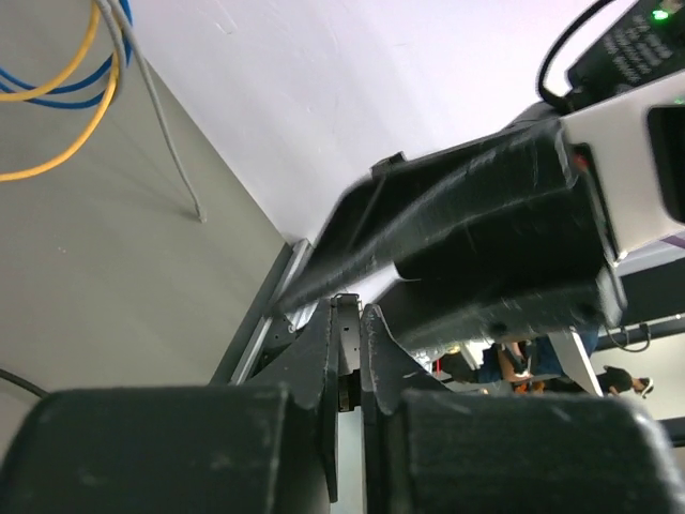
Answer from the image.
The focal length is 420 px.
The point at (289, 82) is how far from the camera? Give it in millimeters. 696
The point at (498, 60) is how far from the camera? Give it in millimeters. 622
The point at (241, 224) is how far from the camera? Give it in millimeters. 730
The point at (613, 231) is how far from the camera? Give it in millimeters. 155
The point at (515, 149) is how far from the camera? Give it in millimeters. 137
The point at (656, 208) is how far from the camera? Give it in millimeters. 144
